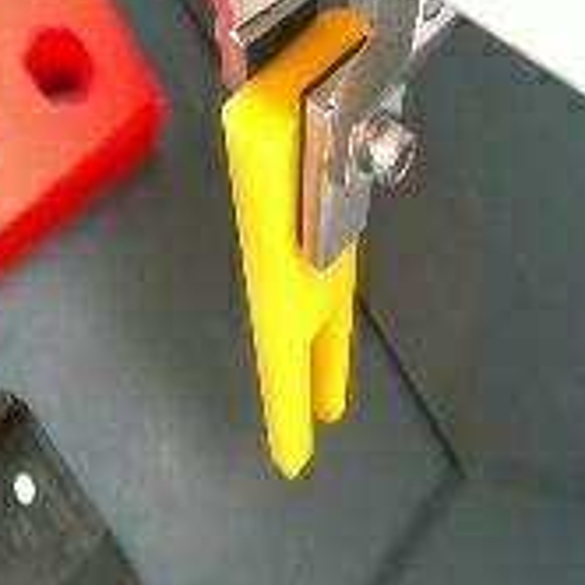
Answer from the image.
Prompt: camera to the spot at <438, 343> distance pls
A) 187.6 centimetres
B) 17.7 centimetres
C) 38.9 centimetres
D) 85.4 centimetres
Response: C

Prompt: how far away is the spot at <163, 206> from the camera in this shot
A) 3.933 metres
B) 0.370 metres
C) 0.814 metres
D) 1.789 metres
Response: B

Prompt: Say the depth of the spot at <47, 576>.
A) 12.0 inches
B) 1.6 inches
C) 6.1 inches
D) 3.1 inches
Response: A

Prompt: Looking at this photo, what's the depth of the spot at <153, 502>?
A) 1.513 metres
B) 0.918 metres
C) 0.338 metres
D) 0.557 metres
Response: C

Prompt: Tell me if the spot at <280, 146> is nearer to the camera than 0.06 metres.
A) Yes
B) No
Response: B

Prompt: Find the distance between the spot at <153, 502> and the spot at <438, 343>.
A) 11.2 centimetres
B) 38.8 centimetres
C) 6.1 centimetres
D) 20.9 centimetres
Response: D

